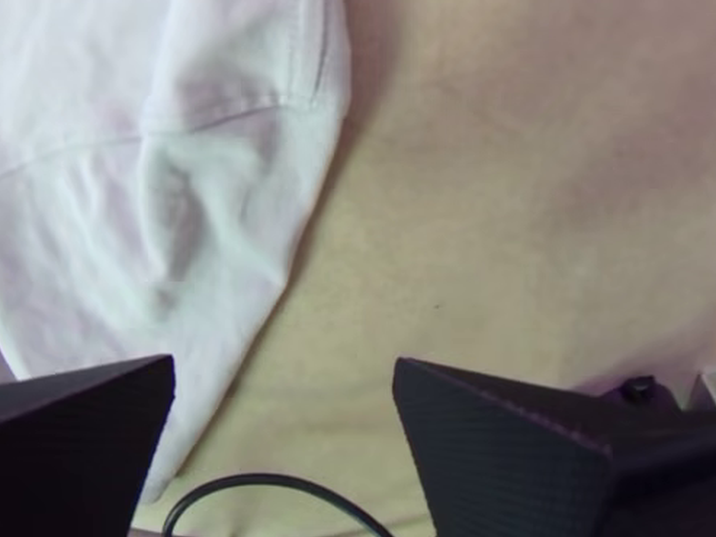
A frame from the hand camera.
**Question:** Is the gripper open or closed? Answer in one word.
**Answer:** Open

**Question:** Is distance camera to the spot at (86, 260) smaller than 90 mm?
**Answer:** no

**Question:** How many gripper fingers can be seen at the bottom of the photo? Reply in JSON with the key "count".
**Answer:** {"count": 2}

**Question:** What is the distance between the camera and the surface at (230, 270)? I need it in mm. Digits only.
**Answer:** 154

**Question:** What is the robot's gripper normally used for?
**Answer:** Grasping and holding objects

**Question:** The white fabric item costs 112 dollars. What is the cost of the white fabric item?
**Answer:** The white fabric item costs 112 dollars.

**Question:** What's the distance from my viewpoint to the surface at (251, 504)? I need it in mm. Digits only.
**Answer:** 220

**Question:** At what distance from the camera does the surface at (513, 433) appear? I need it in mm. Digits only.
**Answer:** 72

